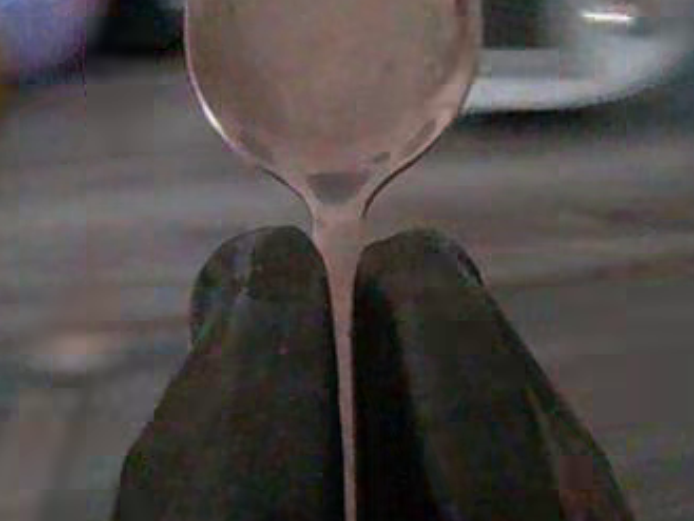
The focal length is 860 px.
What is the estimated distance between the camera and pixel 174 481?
61mm

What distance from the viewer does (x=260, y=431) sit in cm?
6.3

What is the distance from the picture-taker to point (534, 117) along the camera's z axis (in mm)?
525

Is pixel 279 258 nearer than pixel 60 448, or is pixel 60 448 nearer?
pixel 279 258

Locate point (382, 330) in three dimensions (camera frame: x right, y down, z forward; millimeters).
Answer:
(3, 6, 78)

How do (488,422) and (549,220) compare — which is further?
(549,220)

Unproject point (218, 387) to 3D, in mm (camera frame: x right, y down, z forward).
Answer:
(-10, 10, 67)

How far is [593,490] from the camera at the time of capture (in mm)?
63

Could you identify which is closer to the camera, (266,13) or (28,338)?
(266,13)

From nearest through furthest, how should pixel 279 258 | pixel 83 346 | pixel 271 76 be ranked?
pixel 279 258 < pixel 271 76 < pixel 83 346

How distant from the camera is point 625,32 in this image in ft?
1.62

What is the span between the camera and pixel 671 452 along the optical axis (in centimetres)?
25.8

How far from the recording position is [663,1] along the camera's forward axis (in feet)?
1.63

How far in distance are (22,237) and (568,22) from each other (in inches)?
12.73

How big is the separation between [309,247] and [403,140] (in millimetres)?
26

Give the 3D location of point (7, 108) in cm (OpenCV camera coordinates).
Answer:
(-21.6, -9.6, 52.8)

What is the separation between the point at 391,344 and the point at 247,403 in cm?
1.5

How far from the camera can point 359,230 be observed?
11.5 cm

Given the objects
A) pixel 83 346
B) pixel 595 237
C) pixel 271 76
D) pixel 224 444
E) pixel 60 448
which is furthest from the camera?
pixel 595 237

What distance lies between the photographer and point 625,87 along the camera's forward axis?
488 mm

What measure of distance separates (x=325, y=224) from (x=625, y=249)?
286 millimetres

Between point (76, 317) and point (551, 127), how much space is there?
1.020 ft

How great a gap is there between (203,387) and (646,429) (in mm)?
227
